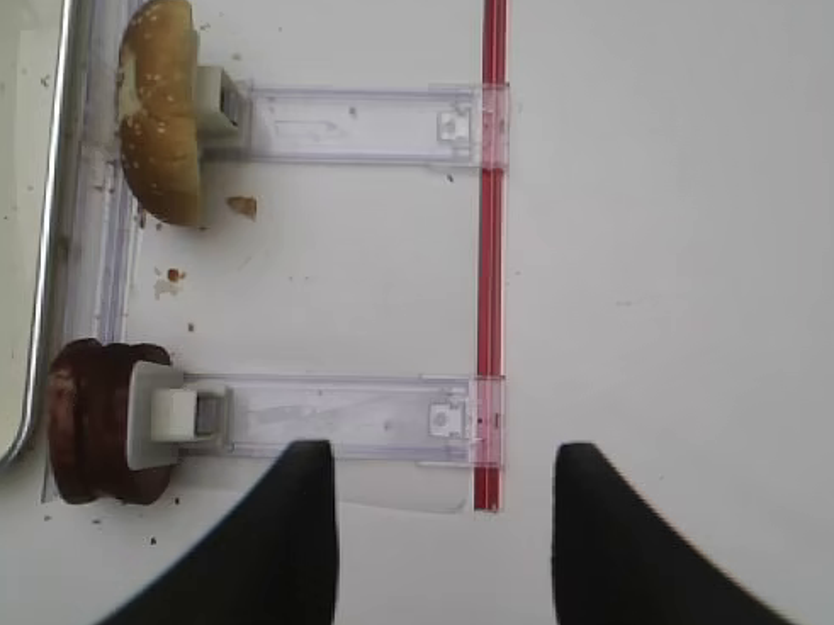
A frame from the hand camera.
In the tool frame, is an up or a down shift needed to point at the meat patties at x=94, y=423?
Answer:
down
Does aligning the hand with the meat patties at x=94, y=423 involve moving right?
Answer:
nope
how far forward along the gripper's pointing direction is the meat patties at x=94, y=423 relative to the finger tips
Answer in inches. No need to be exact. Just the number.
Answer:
6
